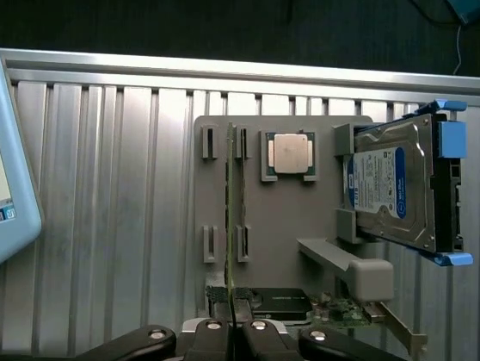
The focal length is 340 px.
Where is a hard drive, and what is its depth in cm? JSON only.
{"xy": [401, 176], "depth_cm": 27.6}
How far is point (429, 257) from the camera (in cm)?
25.0
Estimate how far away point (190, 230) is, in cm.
38.5
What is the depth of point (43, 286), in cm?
37.4
